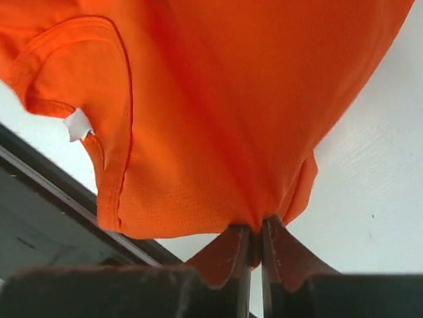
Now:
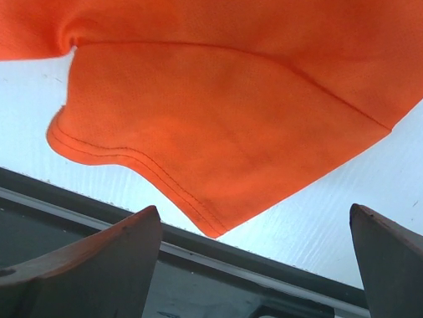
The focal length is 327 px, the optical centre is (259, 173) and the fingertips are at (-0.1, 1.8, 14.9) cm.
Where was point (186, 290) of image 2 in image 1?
[51, 226]
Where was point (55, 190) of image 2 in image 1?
out of view
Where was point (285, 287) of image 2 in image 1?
[134, 249]
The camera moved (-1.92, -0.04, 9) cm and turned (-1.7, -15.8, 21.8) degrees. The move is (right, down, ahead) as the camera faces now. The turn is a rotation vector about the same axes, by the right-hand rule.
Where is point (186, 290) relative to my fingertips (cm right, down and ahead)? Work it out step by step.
In image 1: (51, 226)
Lens distortion: small
Without the rotation = (51, 226) rotated by (1.7, 15.8, -21.8) degrees = (188, 260)
Disparity in y = 260 - 290 = -30 px
Pixels from centre = 260 - 173 = 87 px
Depth = (focal length × move down - pixels from centre × move ahead) / disparity = (327 × (-0.04) - 87 × 9) / (-30) = (-13.08 - 783) / (-30) = -796.08 / (-30) = 26.5 cm
Right of the camera = (x - centre x) × depth / focal length = (186 - 259) × 26.5 / 327 = -5.9 cm
Down from the camera = (y - centre y) × depth / focal length = (290 - 173) × 26.5 / 327 = 9.5 cm
Offset = (right, down, depth) - fingertips = (-5.9, 9.5, 26.5) - (-0.1, 1.8, 14.9) = (-5.8, 7.7, 11.6) cm
Is that point where the fingertips would close? no
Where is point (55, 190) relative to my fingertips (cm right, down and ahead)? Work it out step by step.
In image 1: out of view, so can't triangulate
Depth ≈ 22.8 cm
Right of the camera ≈ -14.4 cm
Down from the camera ≈ 1.2 cm
Offset = (right, down, depth) - fingertips = (-14.4, 1.2, 22.8) - (-0.1, 1.8, 14.9) = (-14.3, -0.6, 7.9) cm
Is that point where the fingertips would close? no
